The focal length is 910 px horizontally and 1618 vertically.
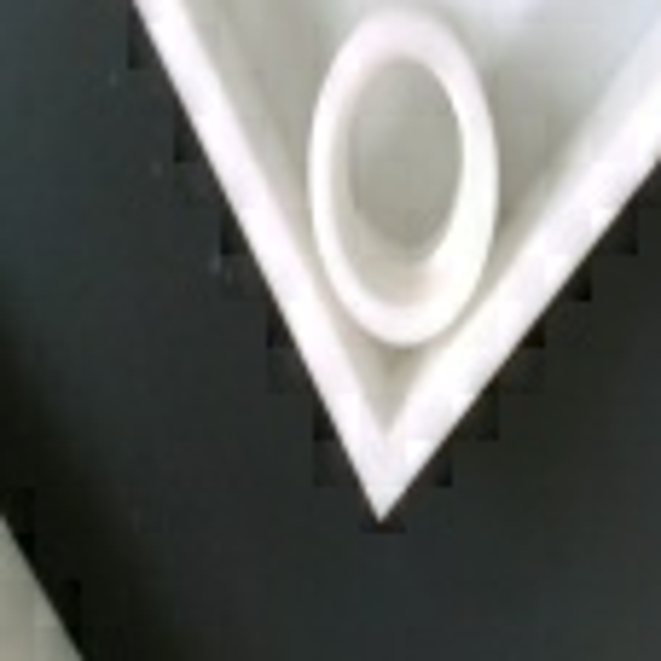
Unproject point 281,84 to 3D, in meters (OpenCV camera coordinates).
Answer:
(-0.009, -0.027, 0.184)

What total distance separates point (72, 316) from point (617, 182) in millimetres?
110

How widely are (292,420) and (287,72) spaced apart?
0.132ft

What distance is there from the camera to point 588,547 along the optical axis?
19.2 cm

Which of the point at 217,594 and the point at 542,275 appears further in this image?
the point at 217,594

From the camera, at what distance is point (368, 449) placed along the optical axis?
0.16 metres

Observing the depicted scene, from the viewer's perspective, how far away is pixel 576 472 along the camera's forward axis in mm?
190

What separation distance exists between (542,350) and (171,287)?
0.251 ft

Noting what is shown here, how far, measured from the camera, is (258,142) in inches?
6.58

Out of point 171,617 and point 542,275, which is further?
point 171,617

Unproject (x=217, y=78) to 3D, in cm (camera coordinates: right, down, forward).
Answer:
(-1.9, -2.4, 16.0)

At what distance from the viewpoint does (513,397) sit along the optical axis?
189 mm

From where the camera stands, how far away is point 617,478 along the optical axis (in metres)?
0.19

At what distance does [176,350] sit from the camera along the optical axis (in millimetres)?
195

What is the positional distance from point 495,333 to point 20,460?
0.10m

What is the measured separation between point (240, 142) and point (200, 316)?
40 millimetres

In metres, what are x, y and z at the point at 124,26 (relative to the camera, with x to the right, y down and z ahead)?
(-0.039, -0.033, 0.188)

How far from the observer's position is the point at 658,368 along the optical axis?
0.18m

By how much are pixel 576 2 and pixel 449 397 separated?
53 millimetres

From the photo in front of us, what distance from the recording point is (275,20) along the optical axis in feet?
0.60
